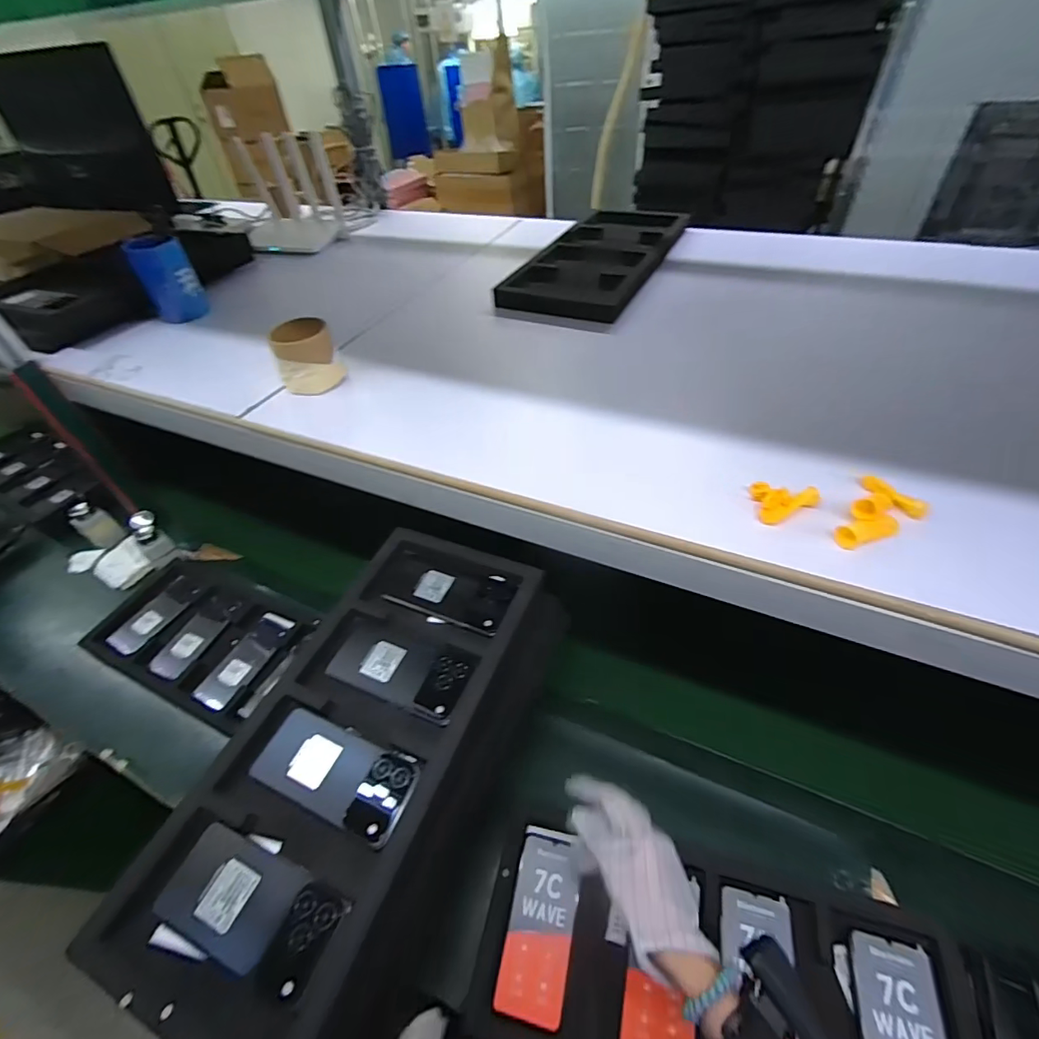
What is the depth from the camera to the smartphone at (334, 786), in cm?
47.1
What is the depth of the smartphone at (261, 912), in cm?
40.7
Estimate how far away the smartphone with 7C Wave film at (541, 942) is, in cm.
55.8
